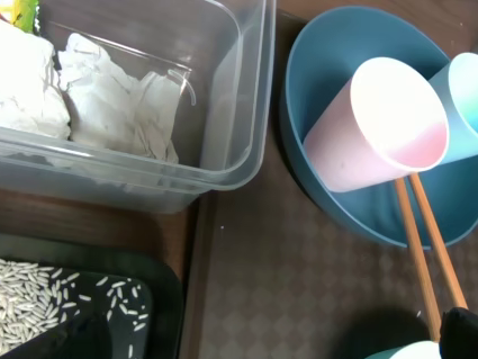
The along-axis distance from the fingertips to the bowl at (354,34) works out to 272 mm.
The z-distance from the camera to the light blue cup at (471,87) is 292 mm.
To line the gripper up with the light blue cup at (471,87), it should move 160 mm right and 24 mm up.
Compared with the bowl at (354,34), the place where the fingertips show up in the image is lower.
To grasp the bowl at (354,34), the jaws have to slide right.
